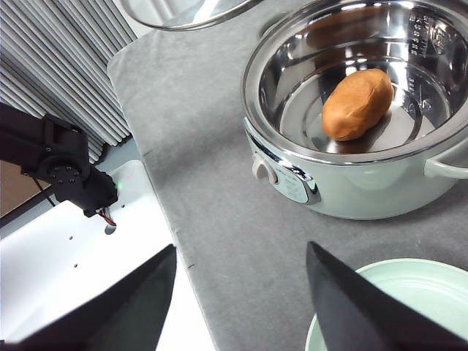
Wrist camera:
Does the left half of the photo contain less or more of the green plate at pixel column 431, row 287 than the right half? less
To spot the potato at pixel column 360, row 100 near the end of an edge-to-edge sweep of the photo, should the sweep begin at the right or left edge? left
